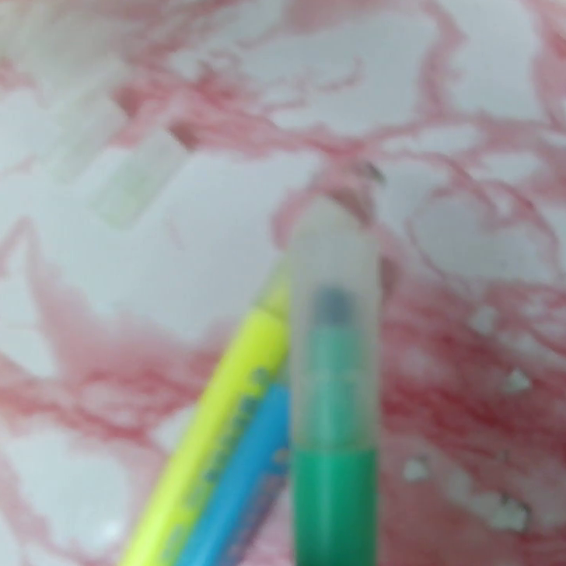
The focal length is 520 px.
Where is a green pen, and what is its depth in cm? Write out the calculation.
Position in the image: (333, 505)
Opposite edges: (290, 486), (377, 487)
Apparent size = sqrt((377 - 290)^2 + (487 - 486)^2) = 87 px
True size: about 1.4 cm
Depth = focal length * true size / apparent size = 520 * 1.4 / 87 = 8.4 cm
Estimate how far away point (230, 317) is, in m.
0.15
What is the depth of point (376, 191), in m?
0.15
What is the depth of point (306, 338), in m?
0.09
